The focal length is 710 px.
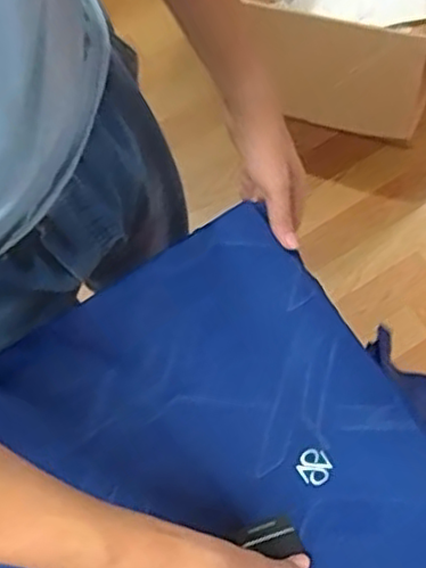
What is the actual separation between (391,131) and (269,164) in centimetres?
80.1

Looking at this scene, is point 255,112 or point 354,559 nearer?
point 354,559

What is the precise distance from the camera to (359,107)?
52.42 inches

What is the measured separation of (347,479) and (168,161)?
0.375 metres

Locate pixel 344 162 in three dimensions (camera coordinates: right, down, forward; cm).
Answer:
(30.1, -27.6, 163.3)

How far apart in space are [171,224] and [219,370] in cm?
28.6

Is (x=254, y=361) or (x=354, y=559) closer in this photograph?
(x=354, y=559)

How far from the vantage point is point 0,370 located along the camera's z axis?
63.9 centimetres

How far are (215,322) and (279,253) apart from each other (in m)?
0.089

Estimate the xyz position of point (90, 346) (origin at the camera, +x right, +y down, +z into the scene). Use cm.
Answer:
(-10.8, 5.7, 64.5)

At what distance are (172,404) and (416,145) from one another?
1.148 meters

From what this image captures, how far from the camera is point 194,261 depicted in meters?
0.667

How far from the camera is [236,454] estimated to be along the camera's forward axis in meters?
0.600

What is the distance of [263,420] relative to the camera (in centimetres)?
60.9

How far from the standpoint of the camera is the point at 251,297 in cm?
64.7

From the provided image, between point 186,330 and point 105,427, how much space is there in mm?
110

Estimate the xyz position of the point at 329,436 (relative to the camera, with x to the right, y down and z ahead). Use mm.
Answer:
(100, 132, 600)

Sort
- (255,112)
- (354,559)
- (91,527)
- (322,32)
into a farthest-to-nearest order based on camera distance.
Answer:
(322,32) > (255,112) > (354,559) > (91,527)

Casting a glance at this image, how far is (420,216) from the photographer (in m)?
1.510

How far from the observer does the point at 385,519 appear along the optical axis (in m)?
0.565

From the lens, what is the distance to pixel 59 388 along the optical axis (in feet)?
2.065

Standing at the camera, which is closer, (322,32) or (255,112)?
(255,112)

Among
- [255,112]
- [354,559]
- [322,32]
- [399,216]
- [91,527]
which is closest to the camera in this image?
[91,527]
